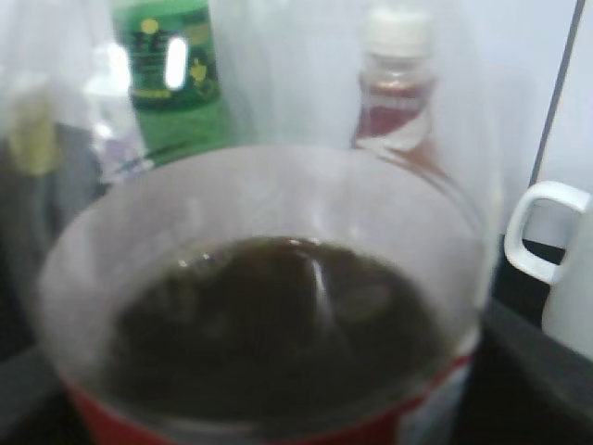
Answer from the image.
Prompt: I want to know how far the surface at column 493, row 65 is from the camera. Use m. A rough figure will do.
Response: 0.29

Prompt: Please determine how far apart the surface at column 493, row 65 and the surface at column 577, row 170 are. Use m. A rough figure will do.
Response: 0.08

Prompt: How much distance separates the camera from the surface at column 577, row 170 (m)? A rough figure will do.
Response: 0.28

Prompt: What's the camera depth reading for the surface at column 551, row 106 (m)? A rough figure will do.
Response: 0.28

